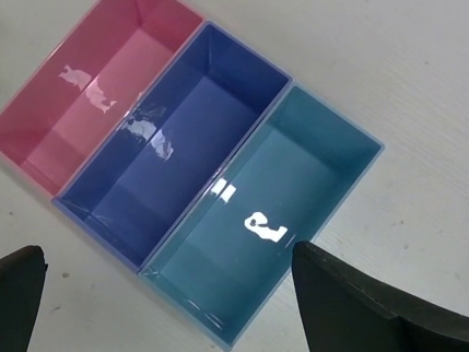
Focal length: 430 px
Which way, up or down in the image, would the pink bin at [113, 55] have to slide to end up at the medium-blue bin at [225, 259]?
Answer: down
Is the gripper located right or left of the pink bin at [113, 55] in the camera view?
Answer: right
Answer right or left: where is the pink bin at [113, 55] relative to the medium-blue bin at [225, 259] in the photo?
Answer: left
